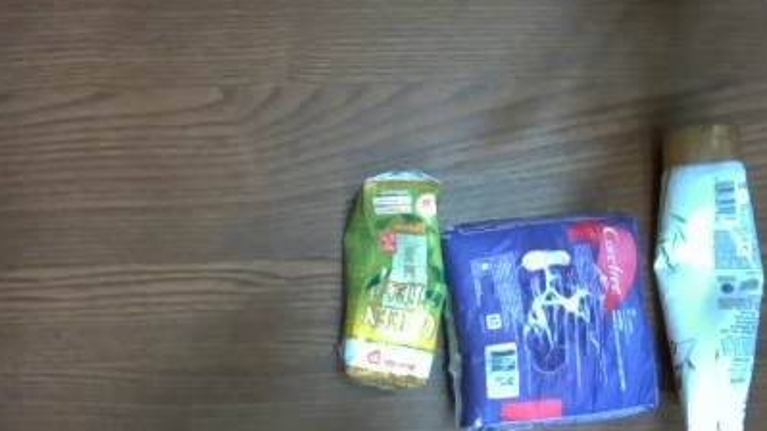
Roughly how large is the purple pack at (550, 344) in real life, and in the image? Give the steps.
Real size ~ 12.5 cm
Edge pixels: (539, 219), (558, 424)
Size in pixels = sqrt((558 - 539)**2 + (424 - 219)**2) = 206 px
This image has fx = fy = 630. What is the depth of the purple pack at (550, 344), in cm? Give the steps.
Depth = focal length * real size / size in pixels = 630 * 12.5 / 206 = 38.2 cm
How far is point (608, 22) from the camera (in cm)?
45.2
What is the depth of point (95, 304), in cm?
42.4
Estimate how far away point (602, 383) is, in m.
0.376
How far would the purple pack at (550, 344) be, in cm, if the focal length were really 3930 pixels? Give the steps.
Depth = focal length * real size / size in pixels = 3930 * 12.5 / 206 = 238.5 cm
